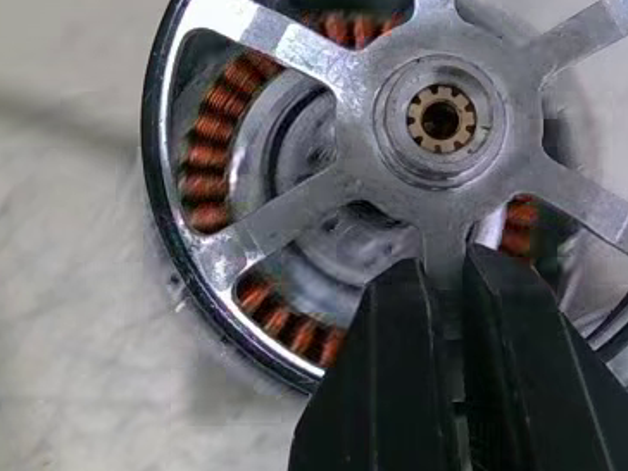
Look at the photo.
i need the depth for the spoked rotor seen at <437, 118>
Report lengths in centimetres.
9.6 cm
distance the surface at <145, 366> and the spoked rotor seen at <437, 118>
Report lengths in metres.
0.081 m
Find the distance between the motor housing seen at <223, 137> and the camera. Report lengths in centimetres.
11.7 cm
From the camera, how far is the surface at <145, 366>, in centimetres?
14.2 cm
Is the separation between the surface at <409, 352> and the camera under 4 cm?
No
